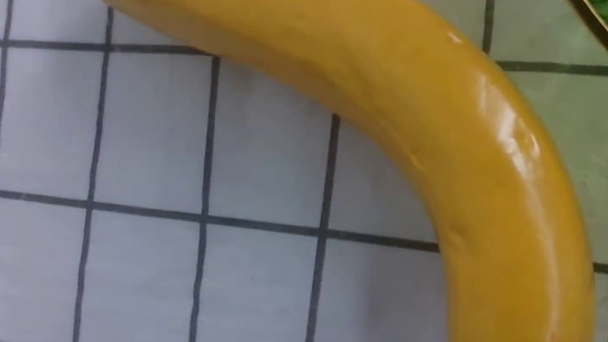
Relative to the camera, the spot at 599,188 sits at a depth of 18.8 centimetres.
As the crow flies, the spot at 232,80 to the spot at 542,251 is 12.3 centimetres.
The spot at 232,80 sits 24.4 centimetres from the camera.
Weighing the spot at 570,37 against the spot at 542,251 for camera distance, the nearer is the spot at 542,251.
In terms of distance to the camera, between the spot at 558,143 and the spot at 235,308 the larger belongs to the spot at 235,308.
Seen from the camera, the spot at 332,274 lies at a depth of 22.2 centimetres.
